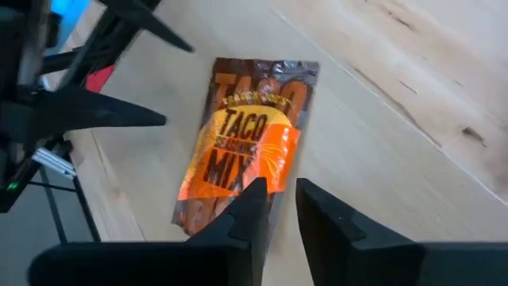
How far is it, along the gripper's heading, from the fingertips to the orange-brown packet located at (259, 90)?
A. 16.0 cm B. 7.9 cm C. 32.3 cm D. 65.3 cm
B. 7.9 cm
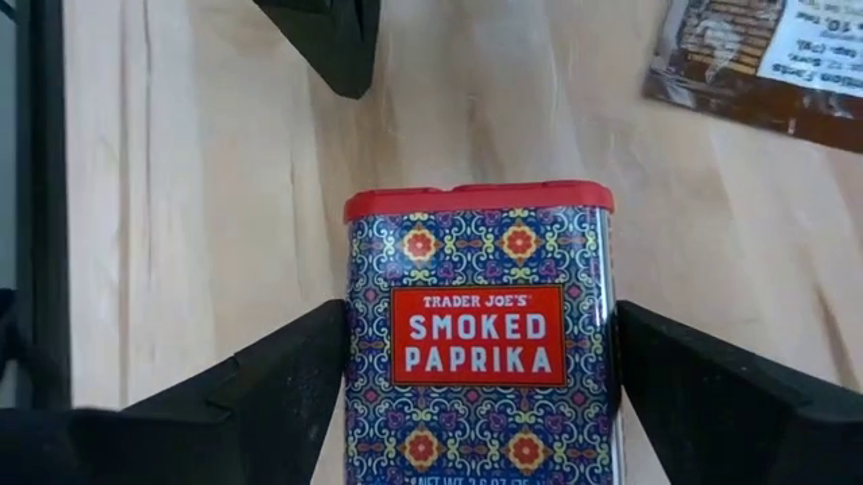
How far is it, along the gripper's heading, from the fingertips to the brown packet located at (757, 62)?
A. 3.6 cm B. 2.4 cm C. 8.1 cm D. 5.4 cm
D. 5.4 cm
